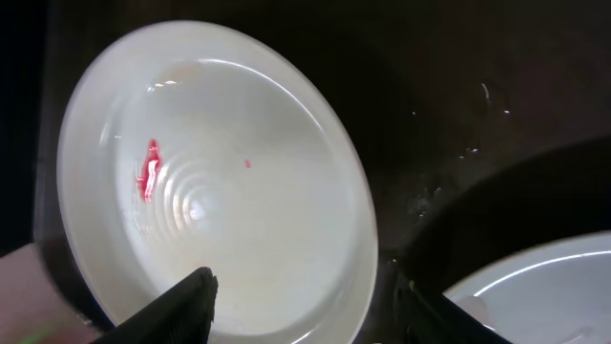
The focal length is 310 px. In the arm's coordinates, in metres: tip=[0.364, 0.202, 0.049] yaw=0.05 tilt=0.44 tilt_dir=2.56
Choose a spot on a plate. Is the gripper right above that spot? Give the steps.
Plate: pixel (211, 176)
Where the gripper would land: (344, 227)
Error right in the image ≈ -0.073 m
Error up in the image ≈ 0.019 m
Image right, in the arm's axes = (cos(yaw), sin(yaw)) = (cos(0.05), sin(0.05)) = (0.999, 0.050)
Image up, in the arm's axes = (-sin(yaw), cos(yaw)) = (-0.050, 0.999)
Move = error right × image right + error up × image up = -0.073 × (0.999, 0.050) + 0.019 × (-0.050, 0.999) = (-0.074, 0.015) m
New position = tip + move = (0.364, 0.202) + (-0.074, 0.015) = (0.290, 0.217) m
Length of the move = √((-0.074)² + 0.015²) = 0.076 m
Lined up (within 0.02 m)? 0.076 ≥ 0.02, so no
